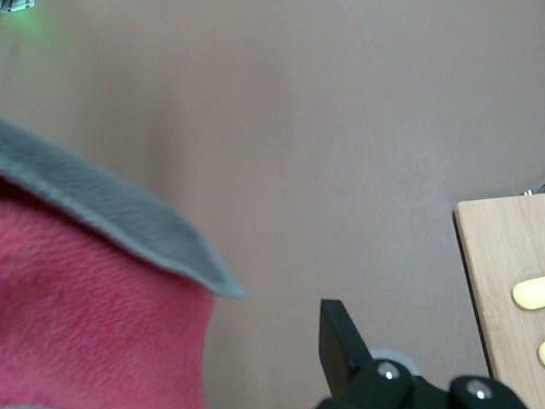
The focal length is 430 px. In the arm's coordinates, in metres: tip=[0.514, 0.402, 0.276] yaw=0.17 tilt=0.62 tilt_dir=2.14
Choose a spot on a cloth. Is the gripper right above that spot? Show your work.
Cloth: pixel (19, 285)
Where the gripper would land: (296, 337)
Gap right in the image ≈ -0.033 m
Gap up in the image ≈ 0.002 m
Image right, in the arm's axes = (cos(yaw), sin(yaw)) = (cos(0.17), sin(0.17)) = (0.986, 0.169)
Image up, in the arm's axes = (-sin(yaw), cos(yaw)) = (-0.169, 0.986)
Move = gap right · image right + gap up · image up = -0.033 · (0.986, 0.169) + 0.002 · (-0.169, 0.986) = (-0.033, -0.004) m
Target = tip + move = (0.514, 0.402) + (-0.033, -0.004) = (0.481, 0.398) m
Length of the move = √((-0.033)² + (-0.004)²) = 0.033 m
Lined up (within 0.02 m)? 0.033 ≥ 0.02, so no
